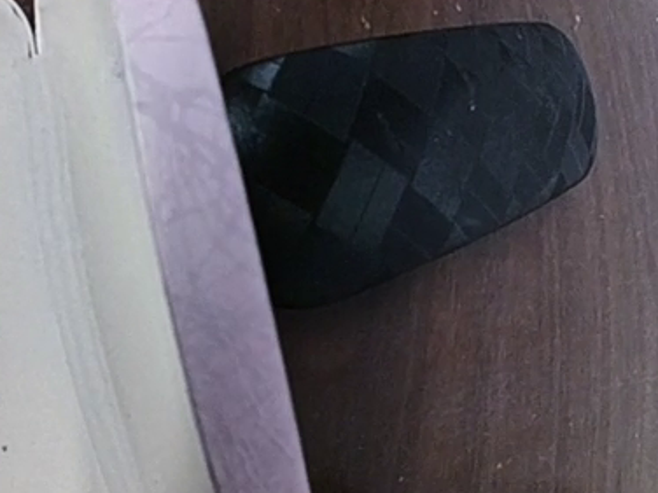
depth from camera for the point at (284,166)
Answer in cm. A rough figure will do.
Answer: 13
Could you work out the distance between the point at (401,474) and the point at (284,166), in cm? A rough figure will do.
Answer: 10
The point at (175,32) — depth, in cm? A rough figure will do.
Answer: 6
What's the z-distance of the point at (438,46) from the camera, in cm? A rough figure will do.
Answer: 15
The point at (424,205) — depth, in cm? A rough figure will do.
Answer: 15
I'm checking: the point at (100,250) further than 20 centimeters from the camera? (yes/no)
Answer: no
